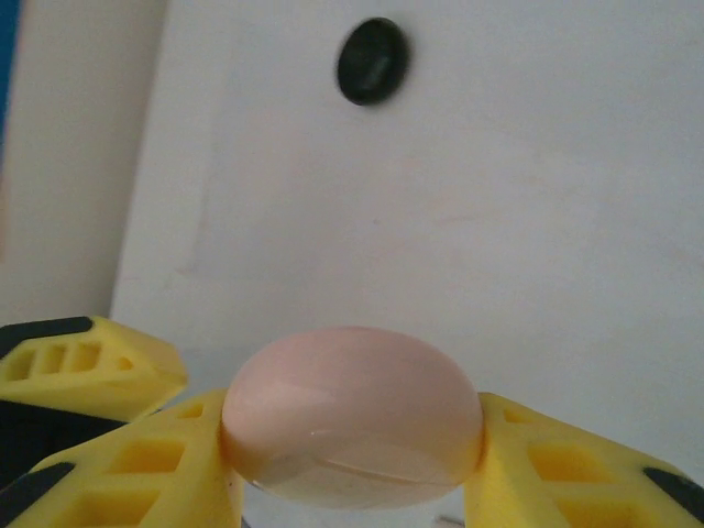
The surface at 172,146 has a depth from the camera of 47.1 cm.
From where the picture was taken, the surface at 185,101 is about 45.7 cm away.
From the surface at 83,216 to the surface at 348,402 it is 62.3 cm.
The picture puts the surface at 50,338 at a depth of 14.7 cm.
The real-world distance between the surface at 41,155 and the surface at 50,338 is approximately 49.1 cm.
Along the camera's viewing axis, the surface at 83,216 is 57.1 cm out.
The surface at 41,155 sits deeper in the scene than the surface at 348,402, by 45.7 cm.
